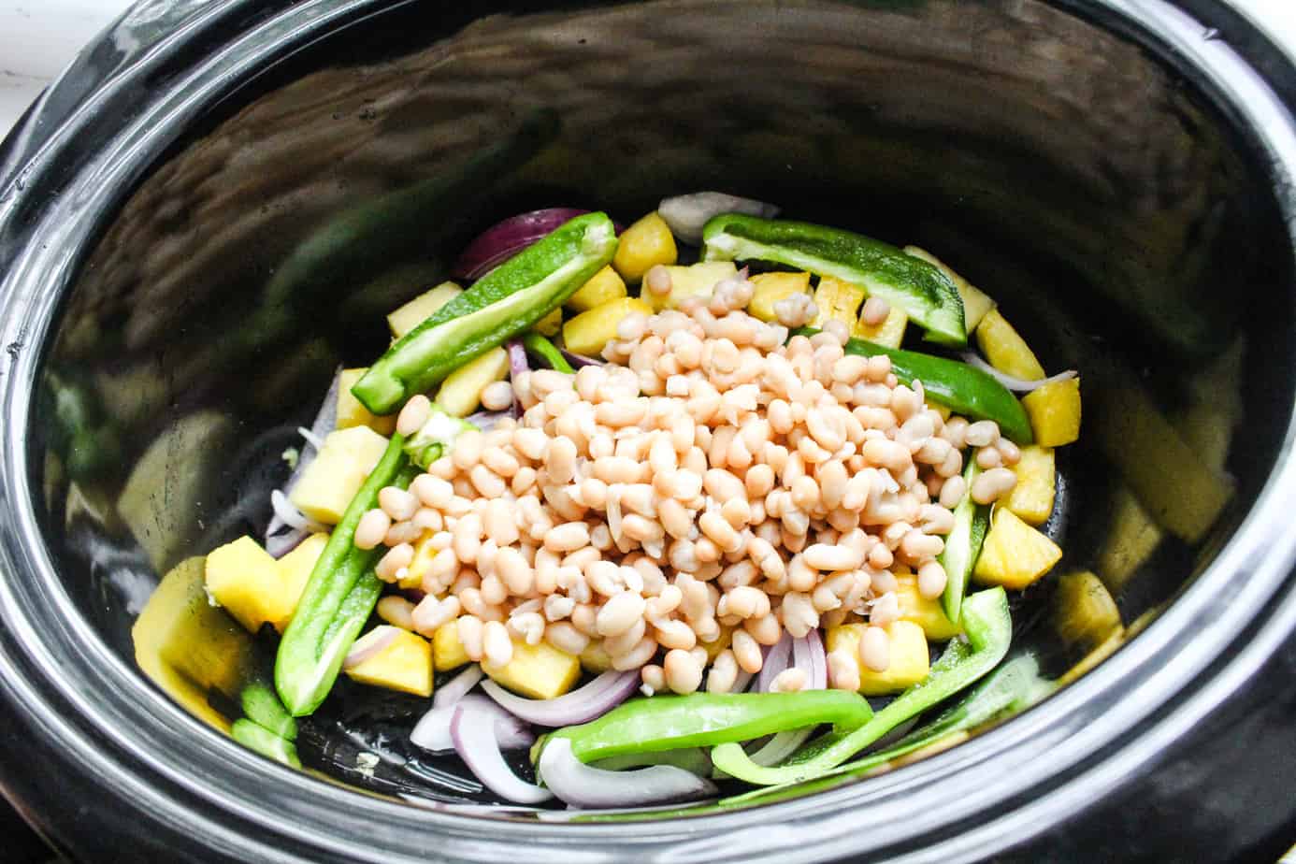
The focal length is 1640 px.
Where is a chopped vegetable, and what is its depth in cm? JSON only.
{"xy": [489, 311], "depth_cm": 46.6}
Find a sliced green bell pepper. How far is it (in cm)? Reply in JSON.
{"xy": [711, 719], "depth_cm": 40.2}
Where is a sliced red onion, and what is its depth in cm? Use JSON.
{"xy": [614, 783], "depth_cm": 40.5}
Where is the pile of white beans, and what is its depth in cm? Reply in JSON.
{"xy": [687, 500], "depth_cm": 41.3}
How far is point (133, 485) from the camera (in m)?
0.43
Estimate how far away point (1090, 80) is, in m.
0.42
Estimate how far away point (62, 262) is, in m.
0.40
